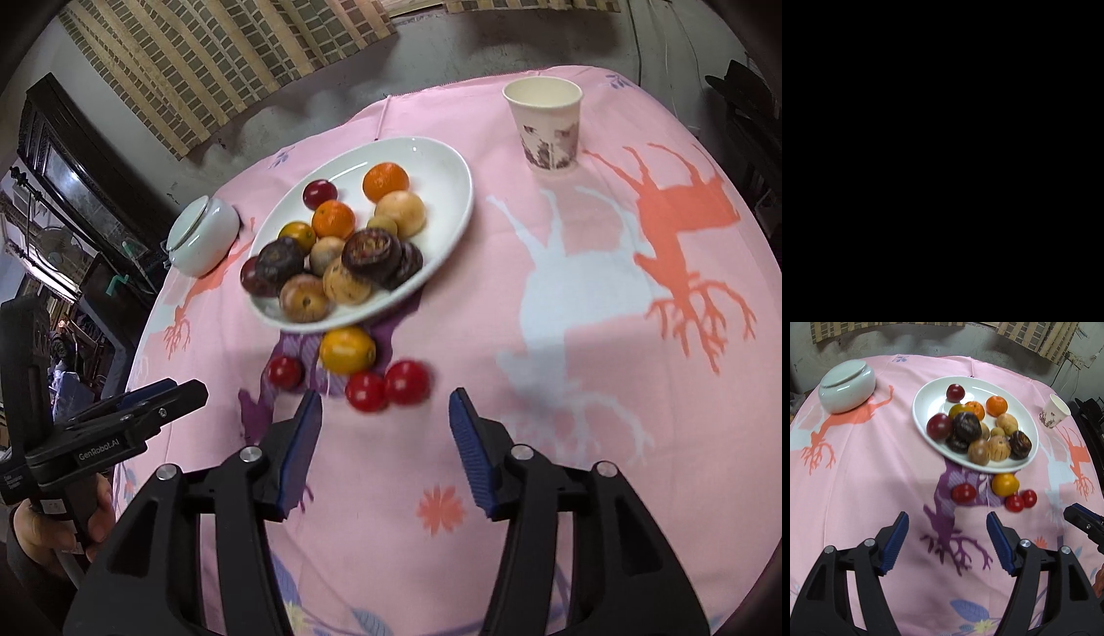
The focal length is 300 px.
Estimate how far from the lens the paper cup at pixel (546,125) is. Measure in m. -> Approx. 0.180 m.
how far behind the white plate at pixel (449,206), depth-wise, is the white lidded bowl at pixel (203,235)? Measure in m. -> Approx. 0.120 m.
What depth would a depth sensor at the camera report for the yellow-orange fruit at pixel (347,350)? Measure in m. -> Approx. 0.206 m.
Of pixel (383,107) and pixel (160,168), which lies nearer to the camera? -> Pixel (383,107).
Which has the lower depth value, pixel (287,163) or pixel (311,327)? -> Pixel (311,327).
